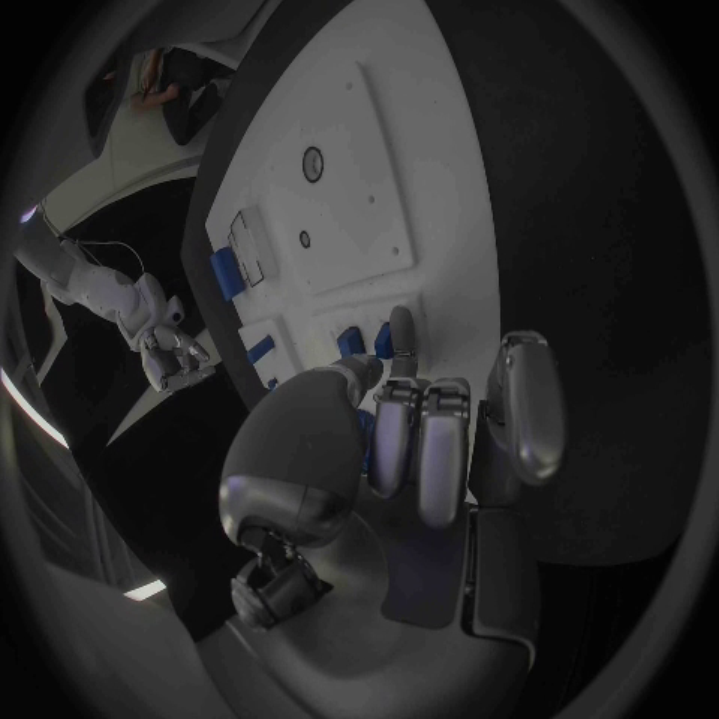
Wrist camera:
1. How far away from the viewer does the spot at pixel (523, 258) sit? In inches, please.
approx. 3.7 in
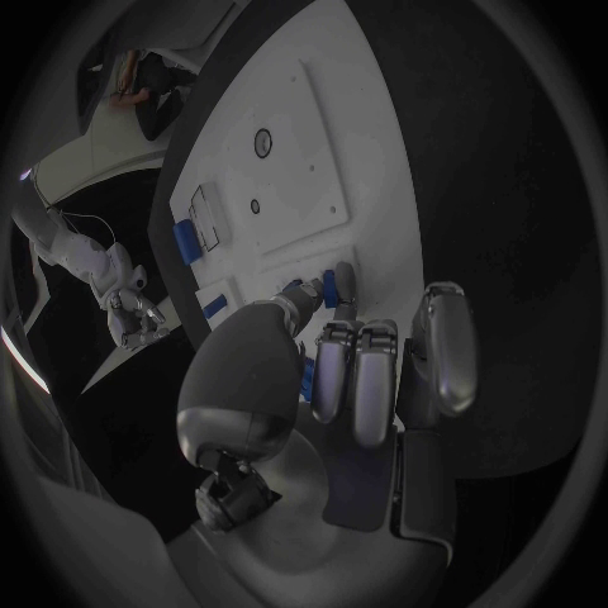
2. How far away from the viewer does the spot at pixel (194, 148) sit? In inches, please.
approx. 7.5 in
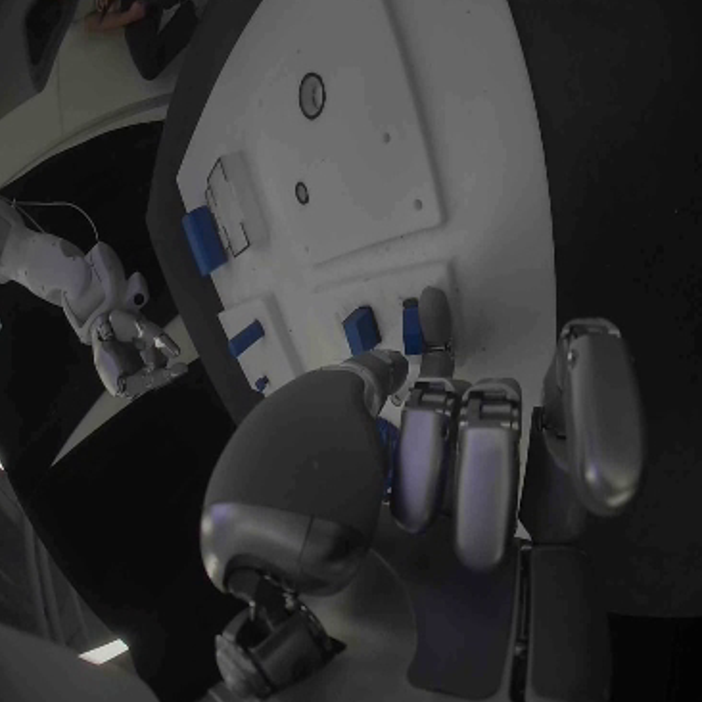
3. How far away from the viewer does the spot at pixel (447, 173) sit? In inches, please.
approx. 4.4 in
